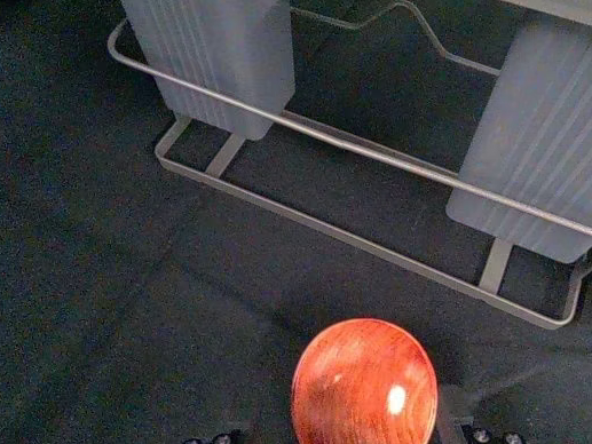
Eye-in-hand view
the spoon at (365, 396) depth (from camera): 19.7 cm
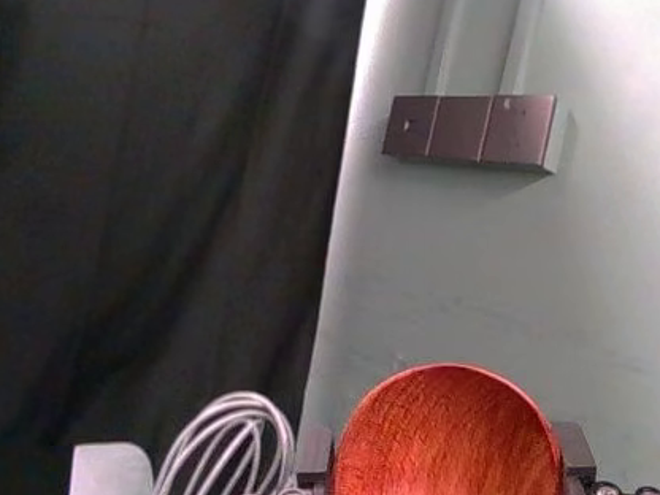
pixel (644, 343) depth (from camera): 62.5 cm
